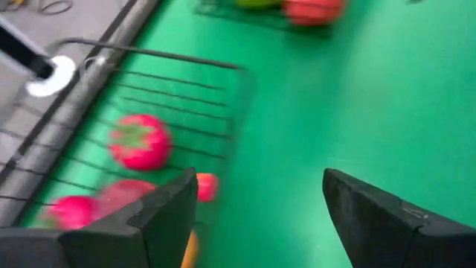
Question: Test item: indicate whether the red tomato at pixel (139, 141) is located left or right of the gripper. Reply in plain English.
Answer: Left, I think.

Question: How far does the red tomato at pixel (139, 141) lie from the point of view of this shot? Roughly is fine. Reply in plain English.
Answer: The depth is 26 centimeters.

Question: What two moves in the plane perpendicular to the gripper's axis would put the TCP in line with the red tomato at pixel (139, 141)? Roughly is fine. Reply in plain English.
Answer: The gripper should go 12 centimeters to the left and 4 centimeters down.

